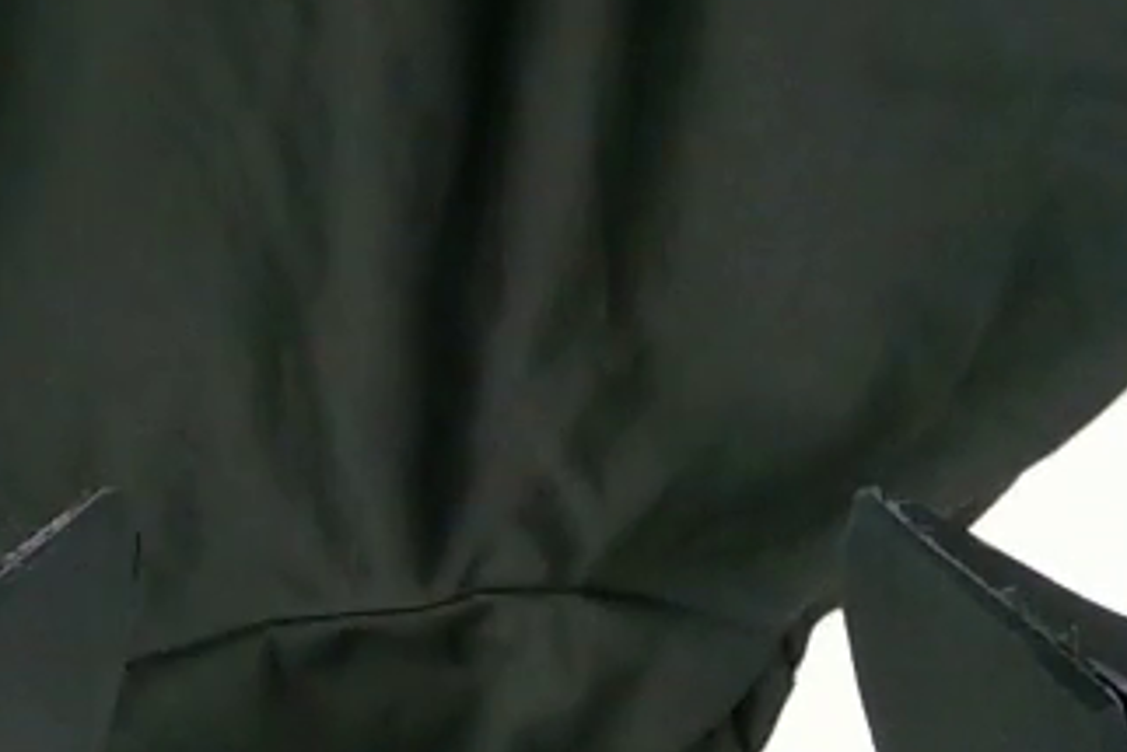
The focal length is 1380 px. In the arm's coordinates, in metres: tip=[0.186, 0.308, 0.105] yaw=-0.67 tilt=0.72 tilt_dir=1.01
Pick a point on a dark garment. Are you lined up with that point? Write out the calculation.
Dark garment: pixel (488, 47)
Going straight down, the gripper lands at: (544, 366)
Error right in the picture ~ -0.008 m
Error up in the picture ~ 0.056 m
Picture right, in the arm's axes = (cos(yaw), sin(yaw)) = (cos(-0.67), sin(-0.67)) = (0.784, -0.621)
Picture up, in the arm's axes = (-sin(yaw), cos(yaw)) = (0.621, 0.784)
Move = error right * picture right + error up * picture up = -0.008 * (0.784, -0.621) + 0.056 * (0.621, 0.784) = (0.029, 0.049) m
Target = tip + move = (0.186, 0.308) + (0.029, 0.049) = (0.215, 0.357) m
Distance to move = sqrt(0.029**2 + 0.049**2) = 0.057 m
Lined up (within 0.02 m)? 0.057 >= 0.02, so no
